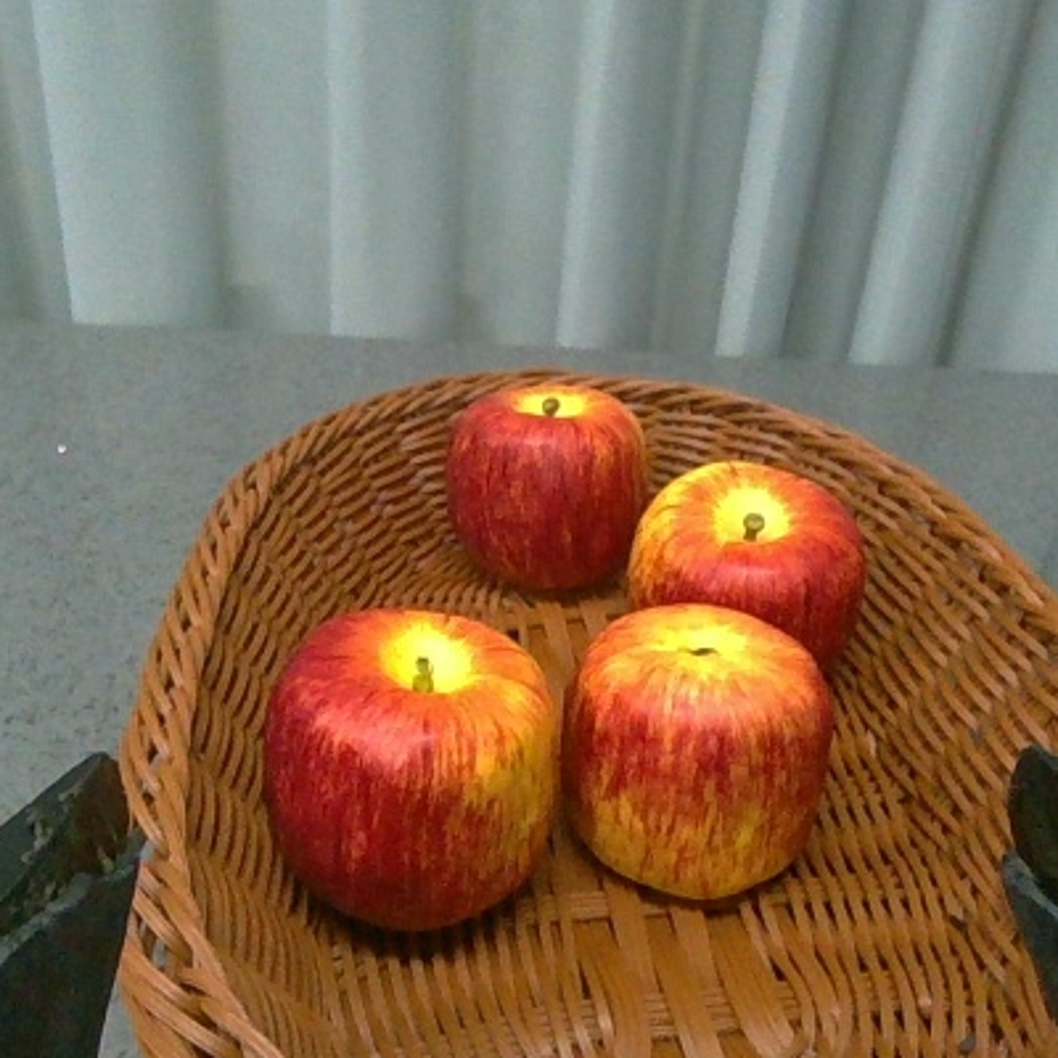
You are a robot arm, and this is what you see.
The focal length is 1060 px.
Going by the image alone, is the red-and-yellow apple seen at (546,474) on the right or the left of the basket seen at (845,1011)?
a) right
b) left
Answer:
b
Considering the gripper fingers open to 2 inches, is the red-and-yellow apple too wide to fit between them?
a) No
b) Yes
Answer:
b
Down or up in the picture: which way must the basket seen at (845,1011) go to end up at the red-and-yellow apple?
a) down
b) up
Answer:
b
